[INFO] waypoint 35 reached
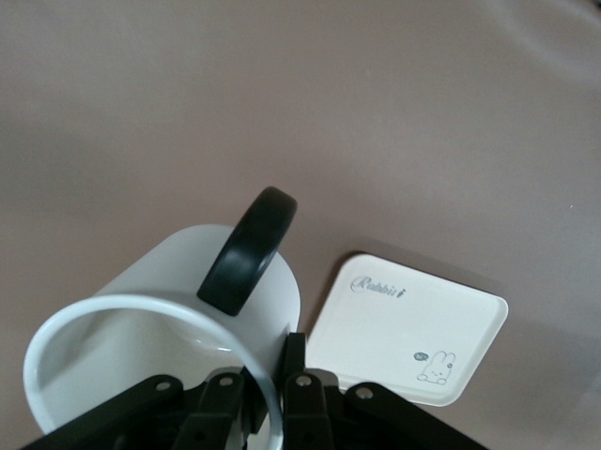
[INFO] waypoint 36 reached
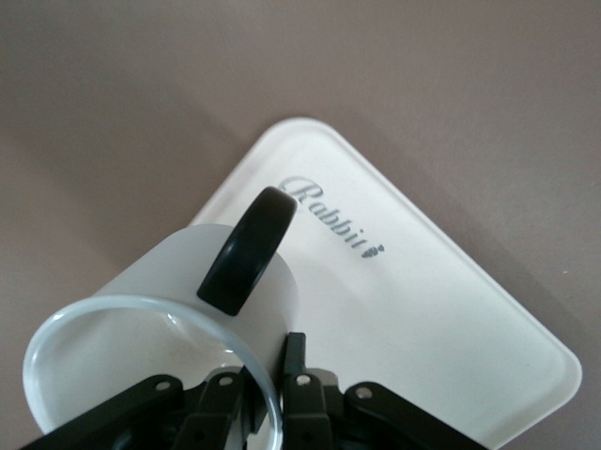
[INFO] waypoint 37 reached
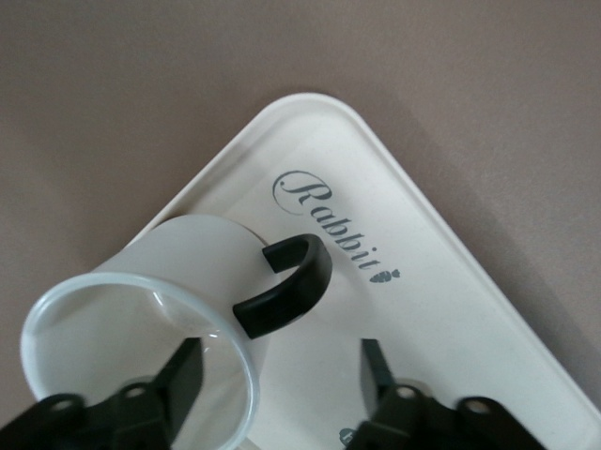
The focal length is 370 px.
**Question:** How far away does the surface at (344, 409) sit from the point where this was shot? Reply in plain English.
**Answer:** Depth: 24.5 centimetres.

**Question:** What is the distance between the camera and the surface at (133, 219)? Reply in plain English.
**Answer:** Somewhere near 21.5 centimetres.

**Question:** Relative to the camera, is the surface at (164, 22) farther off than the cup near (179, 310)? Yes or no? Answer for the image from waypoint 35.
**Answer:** yes

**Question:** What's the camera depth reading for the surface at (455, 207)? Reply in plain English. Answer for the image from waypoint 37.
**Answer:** 19.3 centimetres.

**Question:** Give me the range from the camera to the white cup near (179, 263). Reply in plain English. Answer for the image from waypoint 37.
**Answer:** 14.5 centimetres or so.

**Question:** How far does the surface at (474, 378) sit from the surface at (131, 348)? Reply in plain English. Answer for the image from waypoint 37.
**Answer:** It comes to 20.3 centimetres.

